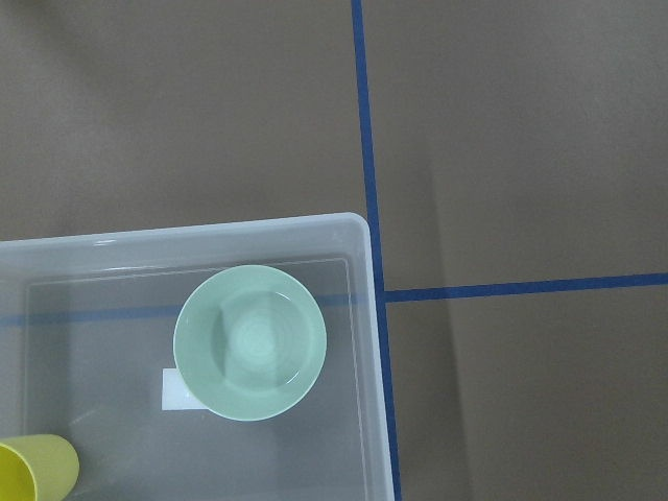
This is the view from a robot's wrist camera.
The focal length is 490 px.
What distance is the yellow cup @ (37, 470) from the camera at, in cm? 34.1 centimetres.
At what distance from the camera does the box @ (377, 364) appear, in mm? 324 millimetres.
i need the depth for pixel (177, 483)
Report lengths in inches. 15.9 inches.
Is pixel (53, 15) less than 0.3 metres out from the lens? No.
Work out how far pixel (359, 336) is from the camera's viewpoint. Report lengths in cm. 42.0 centimetres.
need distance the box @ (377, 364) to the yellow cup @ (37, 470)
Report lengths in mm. 252 millimetres.
